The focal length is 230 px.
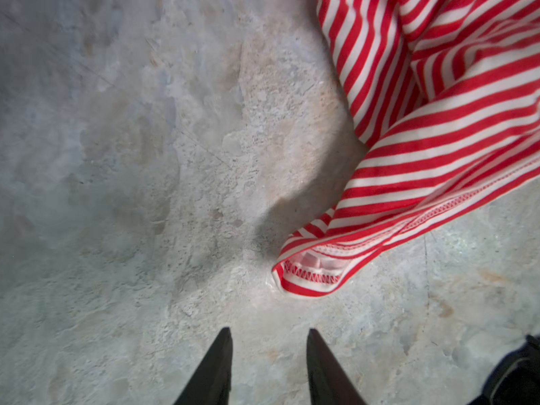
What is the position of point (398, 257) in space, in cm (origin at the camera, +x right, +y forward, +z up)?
(9.1, 16.0, -3.6)

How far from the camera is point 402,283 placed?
16.4 cm

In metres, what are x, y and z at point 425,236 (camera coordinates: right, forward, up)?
(0.109, 0.159, -0.023)

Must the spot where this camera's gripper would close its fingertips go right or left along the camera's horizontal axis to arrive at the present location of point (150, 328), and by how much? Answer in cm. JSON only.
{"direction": "left", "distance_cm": 7.5}

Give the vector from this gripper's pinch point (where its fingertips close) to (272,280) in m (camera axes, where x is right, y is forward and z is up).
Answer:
(0.003, 0.056, 0.005)

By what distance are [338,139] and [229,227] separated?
0.08 meters

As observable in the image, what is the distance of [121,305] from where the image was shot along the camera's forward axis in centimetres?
13.8

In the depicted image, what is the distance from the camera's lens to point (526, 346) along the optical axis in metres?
0.19

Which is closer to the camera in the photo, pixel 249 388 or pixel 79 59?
pixel 79 59

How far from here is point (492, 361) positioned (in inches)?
7.57

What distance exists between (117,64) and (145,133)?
32mm

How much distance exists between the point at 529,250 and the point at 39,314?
1.117 feet

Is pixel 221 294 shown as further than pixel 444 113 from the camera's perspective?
Yes

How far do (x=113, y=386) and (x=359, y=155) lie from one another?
0.21m

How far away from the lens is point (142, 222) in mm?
131

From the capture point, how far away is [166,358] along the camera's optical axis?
0.487 ft

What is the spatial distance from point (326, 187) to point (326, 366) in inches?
3.68

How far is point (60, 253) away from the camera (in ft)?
0.42

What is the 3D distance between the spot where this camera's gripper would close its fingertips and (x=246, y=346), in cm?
7.6

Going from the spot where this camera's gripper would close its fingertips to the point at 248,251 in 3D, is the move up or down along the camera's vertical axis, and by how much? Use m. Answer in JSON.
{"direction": "up", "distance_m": 0.024}

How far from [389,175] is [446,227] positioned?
0.09 metres

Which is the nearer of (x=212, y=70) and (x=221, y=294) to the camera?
(x=212, y=70)

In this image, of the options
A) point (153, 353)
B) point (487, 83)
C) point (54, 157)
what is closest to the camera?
point (487, 83)

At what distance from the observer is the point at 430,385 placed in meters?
0.19

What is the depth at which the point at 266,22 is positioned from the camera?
0.12 meters

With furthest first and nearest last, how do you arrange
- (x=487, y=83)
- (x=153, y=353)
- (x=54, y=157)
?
(x=153, y=353) > (x=54, y=157) > (x=487, y=83)

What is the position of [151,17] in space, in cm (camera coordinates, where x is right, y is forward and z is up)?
(-5.8, 11.4, 8.5)
